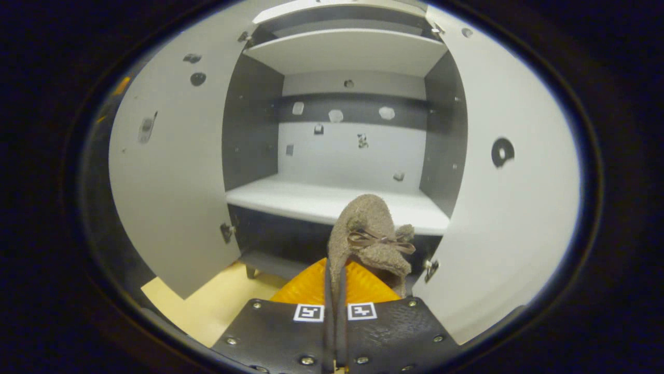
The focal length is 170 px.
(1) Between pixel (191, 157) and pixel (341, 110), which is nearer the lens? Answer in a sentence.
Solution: It's pixel (191, 157).
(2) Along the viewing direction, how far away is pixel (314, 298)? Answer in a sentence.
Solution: It's roughly 7.8 cm from the lens.
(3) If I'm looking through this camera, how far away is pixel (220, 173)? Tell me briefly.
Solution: Roughly 29.4 cm from the viewpoint.
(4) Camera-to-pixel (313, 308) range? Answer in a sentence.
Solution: Pixel (313, 308) sits about 6.3 cm away.
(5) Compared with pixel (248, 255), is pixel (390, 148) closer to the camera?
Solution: no
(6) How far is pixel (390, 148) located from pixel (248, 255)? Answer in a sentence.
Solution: I'd say 53.6 cm.
